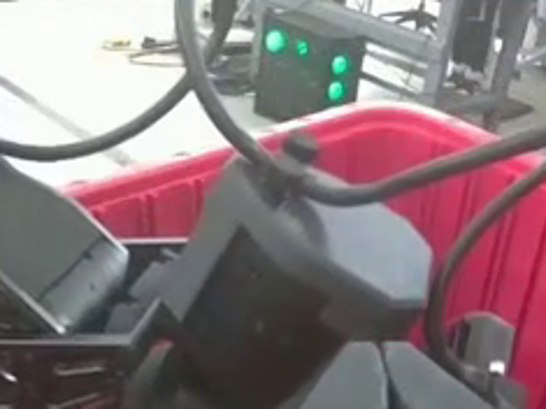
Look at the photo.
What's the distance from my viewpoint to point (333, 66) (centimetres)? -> 347 centimetres
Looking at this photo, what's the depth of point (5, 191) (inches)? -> 11 inches
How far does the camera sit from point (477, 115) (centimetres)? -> 376 centimetres
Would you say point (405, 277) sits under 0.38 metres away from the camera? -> Yes
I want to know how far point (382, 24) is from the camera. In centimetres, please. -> 340 centimetres
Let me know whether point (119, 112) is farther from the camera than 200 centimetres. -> Yes
